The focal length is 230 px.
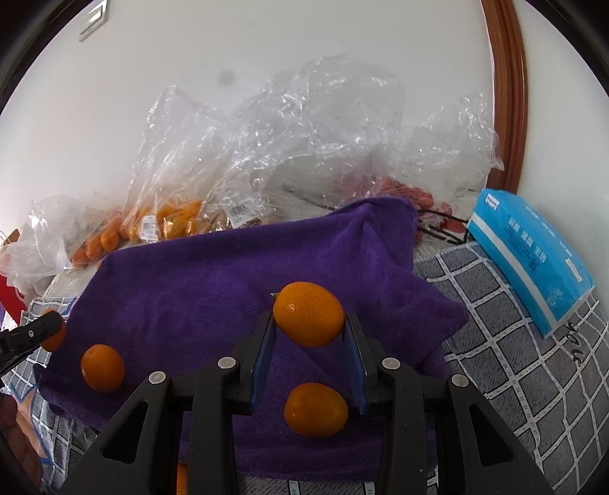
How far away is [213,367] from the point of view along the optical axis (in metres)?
0.069

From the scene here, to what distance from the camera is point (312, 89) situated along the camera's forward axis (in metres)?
0.134

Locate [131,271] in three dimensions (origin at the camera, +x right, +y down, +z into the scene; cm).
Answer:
(-21.3, 1.4, 22.4)

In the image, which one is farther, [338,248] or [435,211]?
[435,211]

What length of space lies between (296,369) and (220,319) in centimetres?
8.0

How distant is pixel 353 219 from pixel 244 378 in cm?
18.6

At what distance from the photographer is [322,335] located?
10.1 cm

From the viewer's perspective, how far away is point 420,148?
289 mm

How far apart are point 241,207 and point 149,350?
0.185 m

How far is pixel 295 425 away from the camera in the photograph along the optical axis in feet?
0.322

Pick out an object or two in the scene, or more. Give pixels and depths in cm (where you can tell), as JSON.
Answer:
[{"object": "blue tissue pack", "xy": [533, 259]}, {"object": "oval orange fruit", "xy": [309, 312], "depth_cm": 10.2}]

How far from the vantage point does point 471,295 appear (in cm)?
17.1

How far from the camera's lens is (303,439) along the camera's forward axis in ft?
0.350

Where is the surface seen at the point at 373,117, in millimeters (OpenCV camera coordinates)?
(57, -125, 174)

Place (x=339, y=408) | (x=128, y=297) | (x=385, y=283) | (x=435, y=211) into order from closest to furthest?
1. (x=339, y=408)
2. (x=385, y=283)
3. (x=128, y=297)
4. (x=435, y=211)

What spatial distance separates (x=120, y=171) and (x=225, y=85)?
260 mm

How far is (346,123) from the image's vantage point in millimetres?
181

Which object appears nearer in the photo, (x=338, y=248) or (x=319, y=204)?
(x=338, y=248)
